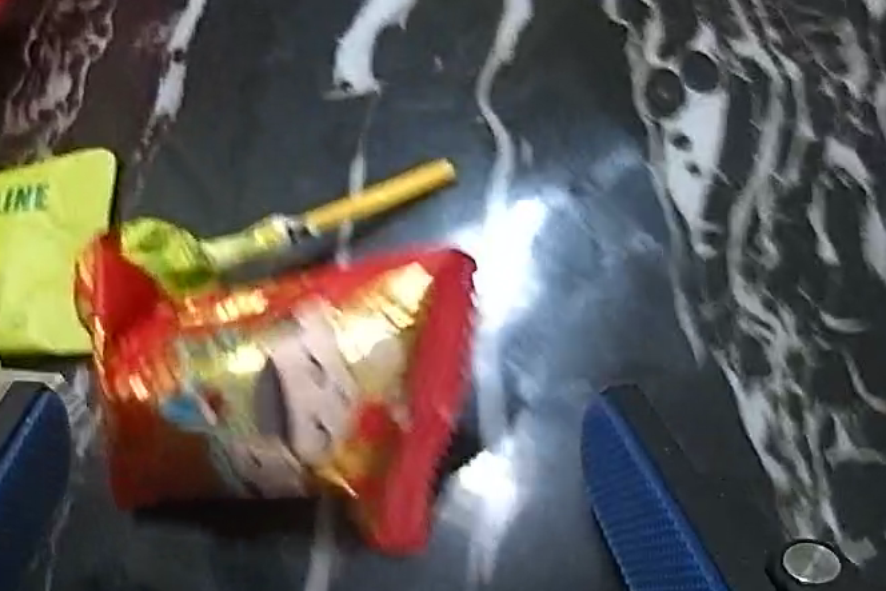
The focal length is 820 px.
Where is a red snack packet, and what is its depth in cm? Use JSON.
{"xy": [331, 378], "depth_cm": 11.1}
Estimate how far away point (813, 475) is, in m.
0.113
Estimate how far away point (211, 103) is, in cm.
19.7
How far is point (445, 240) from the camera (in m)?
0.159
